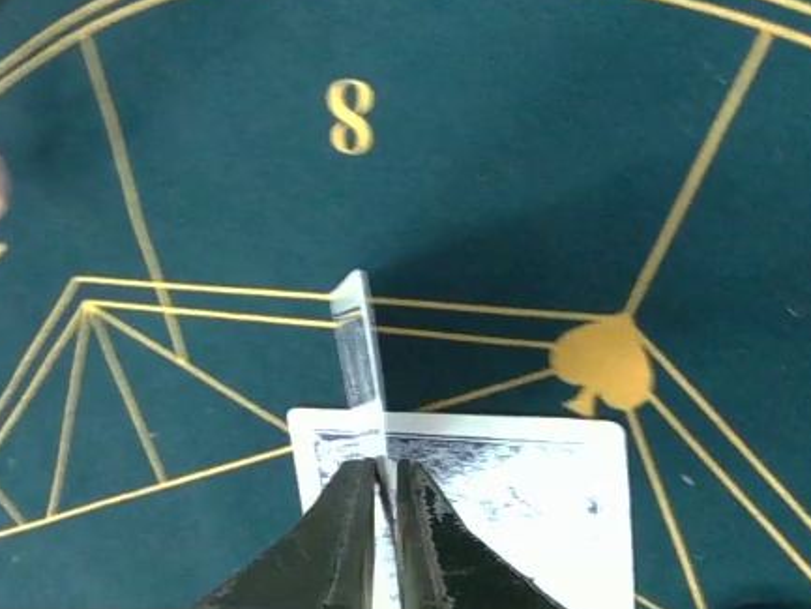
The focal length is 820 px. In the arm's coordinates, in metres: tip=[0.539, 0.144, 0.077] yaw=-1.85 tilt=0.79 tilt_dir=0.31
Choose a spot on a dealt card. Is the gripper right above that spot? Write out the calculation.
Dealt card: pixel (530, 473)
Where the gripper would land: (487, 456)
Gap right in the image ≈ 0.010 m
Gap up in the image ≈ -0.002 m
Image right, in the arm's axes = (cos(yaw), sin(yaw)) = (cos(-1.85), sin(-1.85)) = (-0.276, -0.961)
Image up, in the arm's axes = (-sin(yaw), cos(yaw)) = (0.961, -0.276)
Move = gap right × image right + gap up × image up = 0.010 × (-0.276, -0.961) + (-0.002) × (0.961, -0.276) = (-0.005, -0.009) m
New position = tip + move = (0.539, 0.144) + (-0.005, -0.009) = (0.534, 0.135) m
Length of the move = √((-0.005)² + (-0.009)²) = 0.010 m
Lined up (within 0.02 m)? 0.010 < 0.02, so yes
